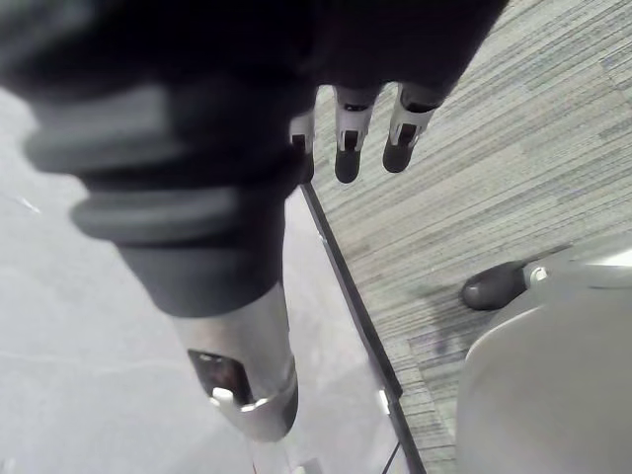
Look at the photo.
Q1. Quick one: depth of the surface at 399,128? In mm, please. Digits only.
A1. 145

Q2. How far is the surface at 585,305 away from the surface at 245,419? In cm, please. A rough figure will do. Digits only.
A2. 24

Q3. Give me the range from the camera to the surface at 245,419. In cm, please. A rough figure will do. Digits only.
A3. 7

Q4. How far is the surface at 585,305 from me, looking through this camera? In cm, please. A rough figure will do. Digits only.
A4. 20

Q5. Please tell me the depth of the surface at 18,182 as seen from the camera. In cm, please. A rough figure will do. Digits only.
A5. 25

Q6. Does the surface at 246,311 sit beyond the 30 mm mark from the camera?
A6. Yes.

